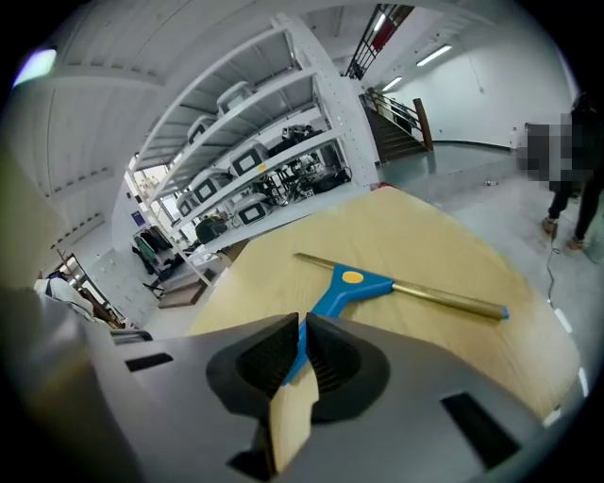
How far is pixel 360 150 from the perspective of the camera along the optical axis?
1069mm

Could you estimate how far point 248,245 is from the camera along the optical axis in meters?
0.60

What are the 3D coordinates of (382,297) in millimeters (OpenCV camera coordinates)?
(112, 74, 174)

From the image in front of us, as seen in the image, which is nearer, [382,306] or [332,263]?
[382,306]

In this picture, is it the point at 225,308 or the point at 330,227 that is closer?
the point at 225,308

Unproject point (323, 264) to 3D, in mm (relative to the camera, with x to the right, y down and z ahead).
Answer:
(43, 41, 278)

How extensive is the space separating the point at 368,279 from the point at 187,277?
3319 mm

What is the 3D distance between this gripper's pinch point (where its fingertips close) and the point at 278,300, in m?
0.17

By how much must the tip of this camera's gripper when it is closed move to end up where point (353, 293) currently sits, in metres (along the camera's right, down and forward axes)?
(0.076, 0.014, 0.072)

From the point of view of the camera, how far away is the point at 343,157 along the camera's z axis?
1.25m

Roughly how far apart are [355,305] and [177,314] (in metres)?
2.89

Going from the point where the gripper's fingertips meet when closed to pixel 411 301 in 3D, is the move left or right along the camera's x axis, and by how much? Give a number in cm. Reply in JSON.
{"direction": "right", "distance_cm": 14.8}

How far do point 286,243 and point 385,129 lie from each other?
434.0 cm

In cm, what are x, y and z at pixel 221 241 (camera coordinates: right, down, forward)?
(-80.8, -2.1, 132.7)

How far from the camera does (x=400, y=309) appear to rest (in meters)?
0.15

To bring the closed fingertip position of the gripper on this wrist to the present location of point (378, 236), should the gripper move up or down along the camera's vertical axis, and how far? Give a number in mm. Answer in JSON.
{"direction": "up", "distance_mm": 69}

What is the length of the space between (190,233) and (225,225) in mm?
4579

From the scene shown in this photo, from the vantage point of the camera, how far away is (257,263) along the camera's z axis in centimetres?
42.4

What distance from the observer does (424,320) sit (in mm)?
122

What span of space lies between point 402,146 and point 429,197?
7.981ft

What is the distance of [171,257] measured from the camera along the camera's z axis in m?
3.57

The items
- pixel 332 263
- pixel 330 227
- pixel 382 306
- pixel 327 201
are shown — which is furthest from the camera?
pixel 327 201

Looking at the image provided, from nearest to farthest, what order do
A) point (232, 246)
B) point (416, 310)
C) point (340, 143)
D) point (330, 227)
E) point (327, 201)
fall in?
point (416, 310) < point (330, 227) < point (327, 201) < point (340, 143) < point (232, 246)

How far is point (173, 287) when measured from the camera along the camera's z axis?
2.44 meters

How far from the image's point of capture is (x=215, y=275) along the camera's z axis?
2.34 meters

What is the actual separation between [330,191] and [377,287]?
1095 millimetres

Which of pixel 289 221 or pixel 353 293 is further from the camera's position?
pixel 289 221
